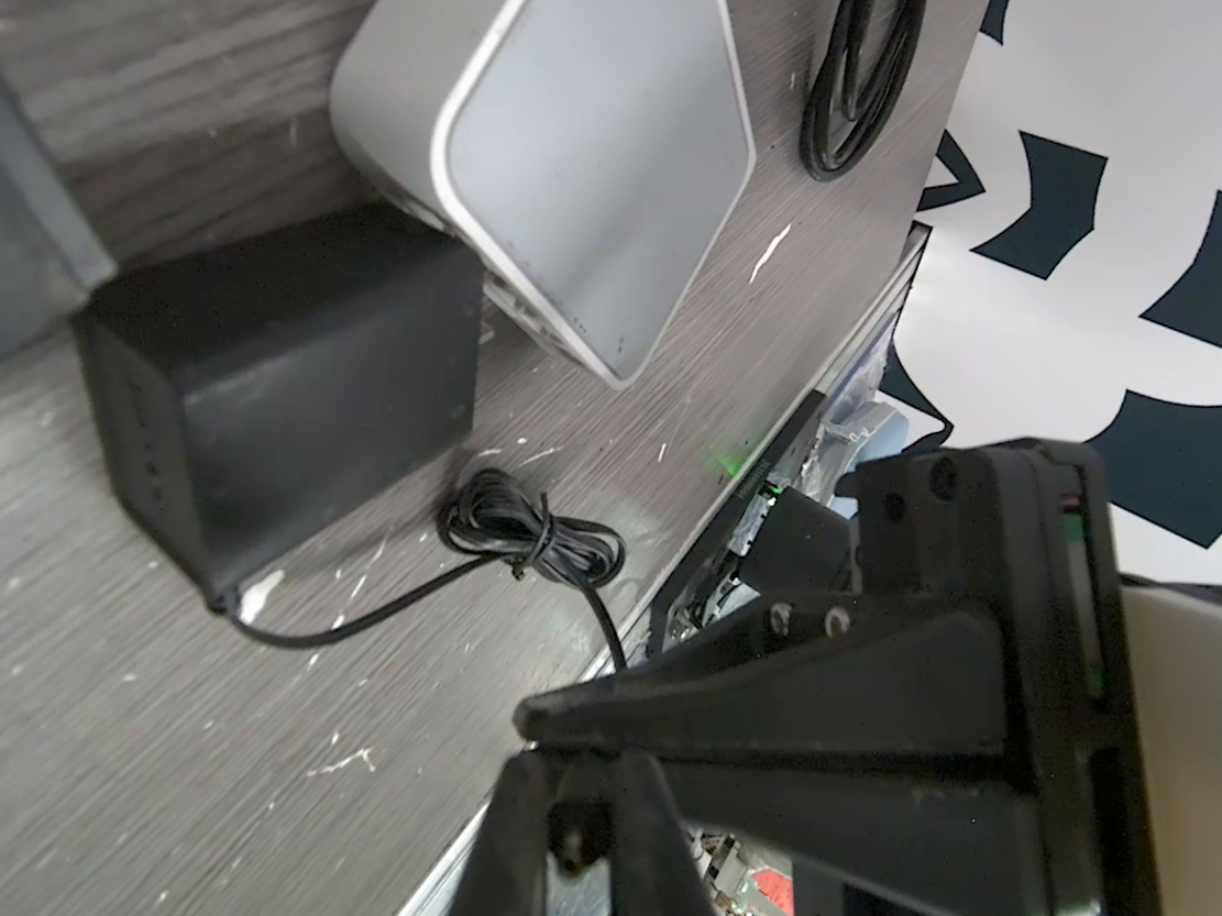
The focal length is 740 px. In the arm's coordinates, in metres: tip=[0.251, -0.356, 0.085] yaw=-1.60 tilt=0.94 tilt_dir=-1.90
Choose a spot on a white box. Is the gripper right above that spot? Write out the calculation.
White box: at (541, 113)
Where the gripper would land: (226, 524)
Error right in the picture ≈ 0.057 m
Error up in the picture ≈ 0.055 m
Picture right, in the arm's axes = (cos(yaw), sin(yaw)) = (cos(-1.60), sin(-1.60)) = (-0.029, -1.000)
Picture up, in the arm's axes = (-sin(yaw), cos(yaw)) = (1.000, -0.029)
Move = error right * picture right + error up * picture up = 0.057 * (-0.029, -1.000) + 0.055 * (1.000, -0.029) = (0.053, -0.059) m
Target = tip + move = (0.251, -0.356) + (0.053, -0.059) = (0.304, -0.415) m
Length of the move = sqrt(0.053^2 + (-0.059)^2) = 0.079 m
Lined up (within 0.02 m)? 0.079 >= 0.02, so no
